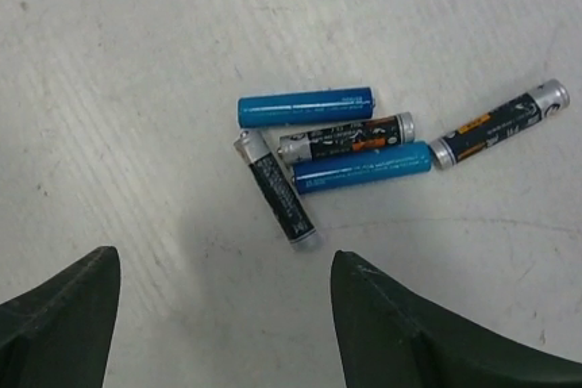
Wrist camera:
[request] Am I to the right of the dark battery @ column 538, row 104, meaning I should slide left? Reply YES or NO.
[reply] NO
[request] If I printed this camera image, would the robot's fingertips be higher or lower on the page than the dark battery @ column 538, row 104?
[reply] lower
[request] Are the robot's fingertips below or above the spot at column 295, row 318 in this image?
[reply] above
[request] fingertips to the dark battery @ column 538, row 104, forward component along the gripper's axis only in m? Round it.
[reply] 0.04 m
